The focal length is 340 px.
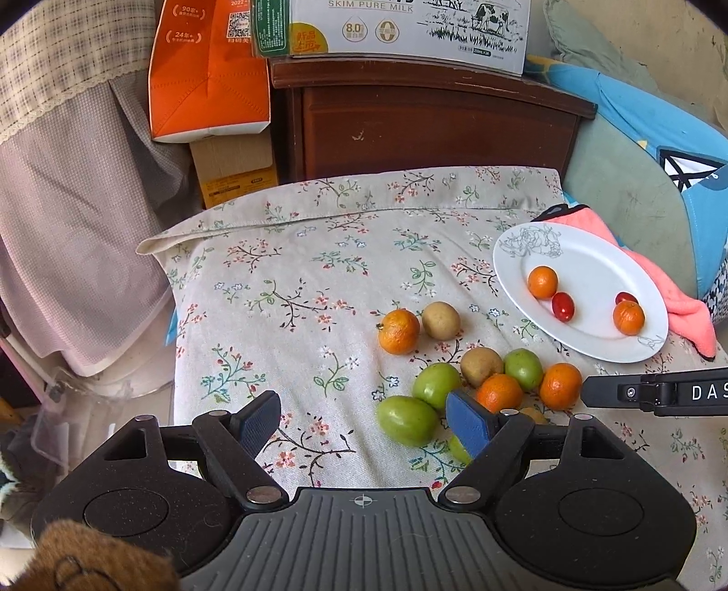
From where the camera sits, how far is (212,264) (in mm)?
302

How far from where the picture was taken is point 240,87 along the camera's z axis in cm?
34.9

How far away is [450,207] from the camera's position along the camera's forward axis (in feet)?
1.326

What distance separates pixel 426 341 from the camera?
0.247m

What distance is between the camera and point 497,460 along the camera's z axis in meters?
0.072

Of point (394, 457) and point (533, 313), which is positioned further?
point (533, 313)

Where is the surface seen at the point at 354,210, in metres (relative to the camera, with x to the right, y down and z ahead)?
(-0.012, -0.118, 0.374)

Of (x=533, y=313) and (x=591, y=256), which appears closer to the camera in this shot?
(x=533, y=313)

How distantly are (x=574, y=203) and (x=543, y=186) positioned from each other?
0.223 feet

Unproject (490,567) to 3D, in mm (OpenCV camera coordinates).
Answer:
(20, 40, 40)

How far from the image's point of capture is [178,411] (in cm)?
20.2

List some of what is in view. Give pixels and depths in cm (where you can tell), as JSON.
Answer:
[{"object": "dark wooden cabinet", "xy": [432, 122], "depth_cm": 36.8}, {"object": "white plate", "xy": [591, 254], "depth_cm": 32.5}, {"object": "milk carton box", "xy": [391, 27], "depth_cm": 30.4}, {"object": "orange bag", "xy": [204, 77], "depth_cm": 32.9}, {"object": "blue cushion", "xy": [683, 150]}]

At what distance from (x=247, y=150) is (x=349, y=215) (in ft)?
0.688

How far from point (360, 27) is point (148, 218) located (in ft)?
1.213

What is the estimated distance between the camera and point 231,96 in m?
0.350

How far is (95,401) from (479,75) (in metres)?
0.831

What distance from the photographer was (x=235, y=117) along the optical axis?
0.367 meters

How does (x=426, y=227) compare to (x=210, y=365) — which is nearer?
(x=210, y=365)
